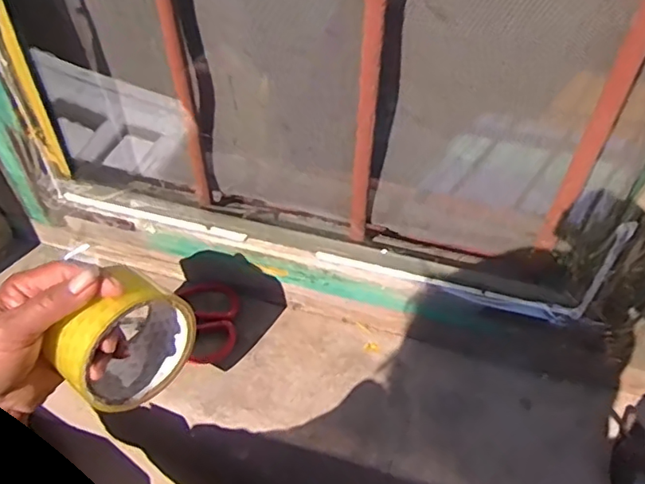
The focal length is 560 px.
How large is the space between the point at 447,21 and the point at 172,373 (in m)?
0.318

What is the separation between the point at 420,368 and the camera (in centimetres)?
51.4

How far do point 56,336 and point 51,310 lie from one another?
28 millimetres

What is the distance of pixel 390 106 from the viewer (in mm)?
440

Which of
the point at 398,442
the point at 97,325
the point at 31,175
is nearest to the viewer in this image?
the point at 97,325

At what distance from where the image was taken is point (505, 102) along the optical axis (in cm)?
41.2

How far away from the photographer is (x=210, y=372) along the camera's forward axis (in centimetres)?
50.2

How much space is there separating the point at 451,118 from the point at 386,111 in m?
0.050

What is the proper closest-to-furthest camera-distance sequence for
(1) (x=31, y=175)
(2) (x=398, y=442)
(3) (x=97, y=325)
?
(3) (x=97, y=325), (2) (x=398, y=442), (1) (x=31, y=175)

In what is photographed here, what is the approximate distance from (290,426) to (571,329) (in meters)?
0.241

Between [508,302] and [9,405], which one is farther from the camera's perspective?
[508,302]

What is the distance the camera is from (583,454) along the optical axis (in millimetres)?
449

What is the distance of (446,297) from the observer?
0.472 metres

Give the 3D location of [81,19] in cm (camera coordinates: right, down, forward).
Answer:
(-19.3, -17.8, 45.0)

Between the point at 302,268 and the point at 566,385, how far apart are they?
0.251 m

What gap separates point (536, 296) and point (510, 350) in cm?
6.6

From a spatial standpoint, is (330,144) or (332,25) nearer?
(332,25)

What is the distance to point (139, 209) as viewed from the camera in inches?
19.97

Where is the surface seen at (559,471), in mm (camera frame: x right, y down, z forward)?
(186, 180, 442)

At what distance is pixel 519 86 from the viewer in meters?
0.397

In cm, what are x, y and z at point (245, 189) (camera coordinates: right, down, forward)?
(-8.0, -5.4, 58.2)

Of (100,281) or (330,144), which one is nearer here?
(100,281)

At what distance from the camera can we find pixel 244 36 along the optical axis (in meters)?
0.411
